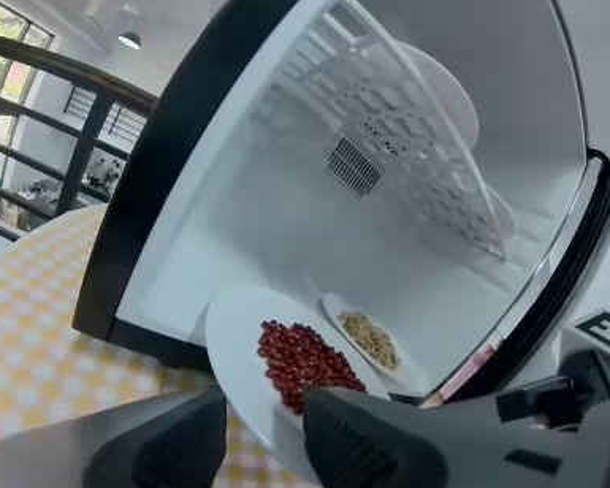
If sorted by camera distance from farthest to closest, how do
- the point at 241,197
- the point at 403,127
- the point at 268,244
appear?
1. the point at 268,244
2. the point at 241,197
3. the point at 403,127

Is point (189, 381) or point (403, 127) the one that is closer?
point (189, 381)

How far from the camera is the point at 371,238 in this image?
0.403m

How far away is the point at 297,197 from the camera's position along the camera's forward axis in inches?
12.91

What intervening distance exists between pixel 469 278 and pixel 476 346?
0.096 m

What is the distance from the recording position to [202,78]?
7.4 centimetres

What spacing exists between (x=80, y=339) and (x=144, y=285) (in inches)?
3.76

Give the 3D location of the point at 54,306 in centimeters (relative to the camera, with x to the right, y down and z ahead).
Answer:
(-19.0, 4.5, 11.8)

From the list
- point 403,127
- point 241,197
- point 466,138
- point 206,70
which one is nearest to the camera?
point 206,70

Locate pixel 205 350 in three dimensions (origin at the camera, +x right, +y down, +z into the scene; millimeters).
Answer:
(-59, 65, 128)

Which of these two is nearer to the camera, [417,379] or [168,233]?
[168,233]

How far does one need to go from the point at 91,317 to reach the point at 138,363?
0.070 m

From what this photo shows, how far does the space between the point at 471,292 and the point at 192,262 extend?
360 millimetres

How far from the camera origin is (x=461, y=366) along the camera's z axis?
0.920ft

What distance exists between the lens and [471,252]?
0.337 meters

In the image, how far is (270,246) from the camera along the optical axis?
1.097 feet

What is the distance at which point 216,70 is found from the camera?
0.075 m

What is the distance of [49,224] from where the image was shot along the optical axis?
181mm

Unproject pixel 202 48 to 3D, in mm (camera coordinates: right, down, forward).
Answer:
(-34, -73, 70)

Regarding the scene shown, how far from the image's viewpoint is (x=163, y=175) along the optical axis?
0.082 metres

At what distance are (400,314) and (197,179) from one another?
1.247 feet

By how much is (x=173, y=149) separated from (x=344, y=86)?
0.628 feet

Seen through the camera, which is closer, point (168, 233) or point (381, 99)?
point (168, 233)
